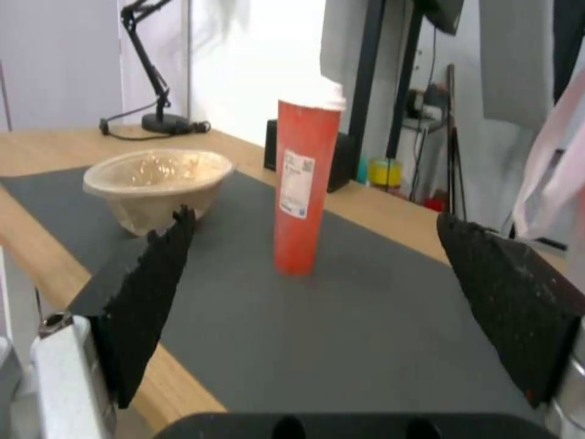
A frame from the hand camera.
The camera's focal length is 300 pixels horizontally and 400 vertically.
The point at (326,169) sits 0.369 m from the camera.
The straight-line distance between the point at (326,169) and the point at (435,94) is 2.192 m.
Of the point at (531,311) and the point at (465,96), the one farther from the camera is the point at (465,96).
